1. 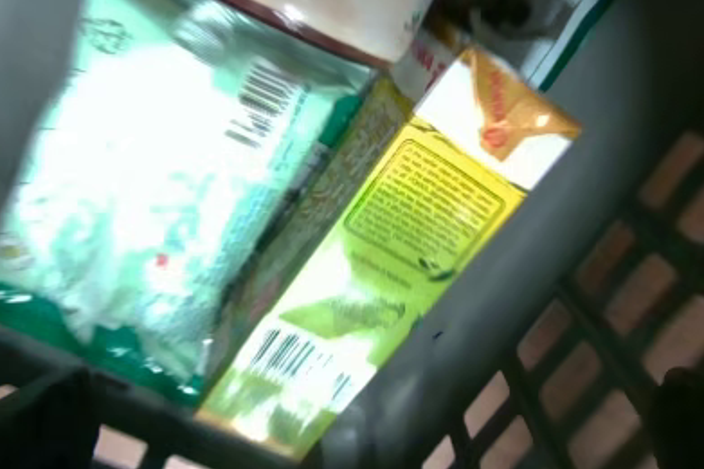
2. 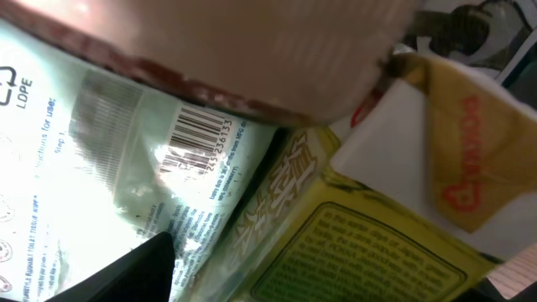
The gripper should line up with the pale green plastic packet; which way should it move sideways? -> left
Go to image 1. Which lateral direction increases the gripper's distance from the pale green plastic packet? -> right
